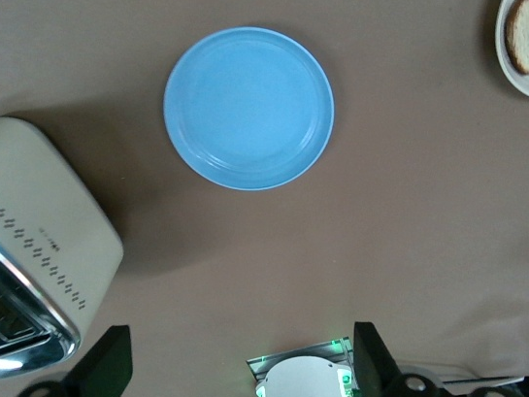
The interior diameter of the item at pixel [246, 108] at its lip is 0.187 m.
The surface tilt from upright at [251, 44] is 77°.
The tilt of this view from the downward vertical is 31°.
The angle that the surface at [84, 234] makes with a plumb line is 1°.
